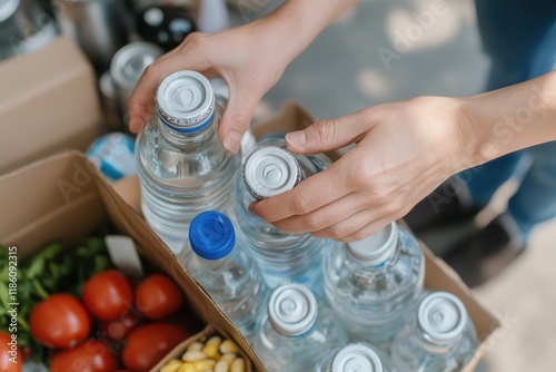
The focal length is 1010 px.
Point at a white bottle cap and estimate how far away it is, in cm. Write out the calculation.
Position in the image: (185, 100)
Endpoints: (176, 71), (194, 130)
Span in the image = √((194 - 176)² + (130 - 71)²) = 62 px
Real span ≈ 4.2 cm
Depth = focal length · real span / span in the image = 1010 · 4.2 / 62 = 68.4 cm
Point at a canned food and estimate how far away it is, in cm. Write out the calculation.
Position in the image: (131, 69)
Endpoints: (123, 121), (144, 41)
Span in the image = √((144 - 123)² + (121 - 41)²) = 83 px
Real span ≈ 7.9 cm
Depth = focal length · real span / span in the image = 1010 · 7.9 / 83 = 96.1 cm
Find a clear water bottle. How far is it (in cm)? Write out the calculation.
Position in the image: (182, 158)
Endpoints: (176, 252), (189, 71)
Span in the image = √((189 - 176)² + (252 - 71)²) = 181 px
Real span ≈ 13.6 cm
Depth = focal length · real span / span in the image = 1010 · 13.6 / 181 = 75.9 cm
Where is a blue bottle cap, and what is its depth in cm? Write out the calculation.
Position in the image: (211, 235)
Endpoints: (205, 212), (219, 258)
Span in the image = √((219 - 205)² + (258 - 212)²) = 48 px
Real span ≈ 3.4 cm
Depth = focal length · real span / span in the image = 1010 · 3.4 / 48 = 71.5 cm
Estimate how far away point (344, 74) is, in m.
1.19
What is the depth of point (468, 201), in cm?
110.2
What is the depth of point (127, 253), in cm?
84.0
